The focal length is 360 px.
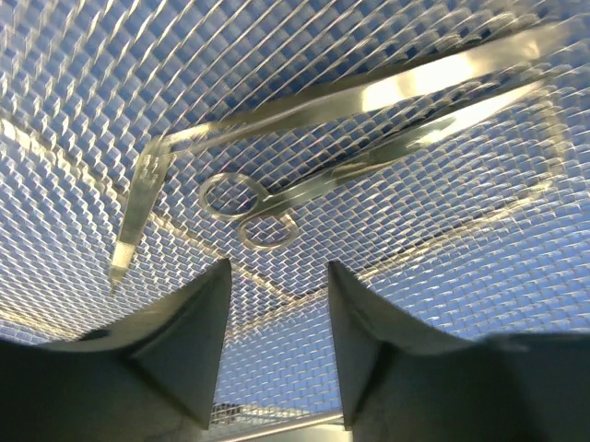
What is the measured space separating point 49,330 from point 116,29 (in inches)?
8.67

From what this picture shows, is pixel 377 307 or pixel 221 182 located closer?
pixel 377 307

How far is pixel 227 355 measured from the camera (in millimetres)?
282

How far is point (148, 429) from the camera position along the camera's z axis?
70 millimetres

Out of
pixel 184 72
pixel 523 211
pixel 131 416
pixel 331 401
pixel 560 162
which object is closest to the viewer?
pixel 131 416

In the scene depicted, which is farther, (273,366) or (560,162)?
(273,366)

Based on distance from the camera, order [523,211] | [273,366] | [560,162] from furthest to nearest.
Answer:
1. [273,366]
2. [523,211]
3. [560,162]

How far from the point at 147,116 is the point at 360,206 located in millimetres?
94

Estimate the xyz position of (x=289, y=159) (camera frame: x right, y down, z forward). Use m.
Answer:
(-0.001, -0.026, 0.143)

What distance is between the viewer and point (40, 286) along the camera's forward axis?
0.678 ft

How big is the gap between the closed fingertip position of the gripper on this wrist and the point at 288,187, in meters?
0.034

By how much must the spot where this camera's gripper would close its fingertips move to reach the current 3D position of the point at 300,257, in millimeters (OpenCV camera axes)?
(9, 0, 39)

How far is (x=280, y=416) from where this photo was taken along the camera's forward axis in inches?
16.69

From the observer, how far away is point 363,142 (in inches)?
5.43

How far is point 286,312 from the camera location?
0.232 meters

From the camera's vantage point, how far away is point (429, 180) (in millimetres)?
151

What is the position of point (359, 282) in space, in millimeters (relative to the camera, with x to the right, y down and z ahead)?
(21, 18, 114)

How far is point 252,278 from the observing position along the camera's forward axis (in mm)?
203

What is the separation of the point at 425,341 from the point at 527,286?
0.192 metres

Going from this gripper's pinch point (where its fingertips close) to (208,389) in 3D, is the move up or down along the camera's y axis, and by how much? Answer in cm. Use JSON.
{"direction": "down", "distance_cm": 3.3}

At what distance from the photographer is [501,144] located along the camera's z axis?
13.8cm

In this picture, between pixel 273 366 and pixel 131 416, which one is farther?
pixel 273 366

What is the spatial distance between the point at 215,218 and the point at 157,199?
27mm

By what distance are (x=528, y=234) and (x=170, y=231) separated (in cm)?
17.7

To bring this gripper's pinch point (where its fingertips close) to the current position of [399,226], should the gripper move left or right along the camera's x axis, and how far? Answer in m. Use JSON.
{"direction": "right", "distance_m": 0.055}

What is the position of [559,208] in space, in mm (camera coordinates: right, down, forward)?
(123, -8, 166)

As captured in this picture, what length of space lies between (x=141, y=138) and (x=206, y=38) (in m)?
0.047
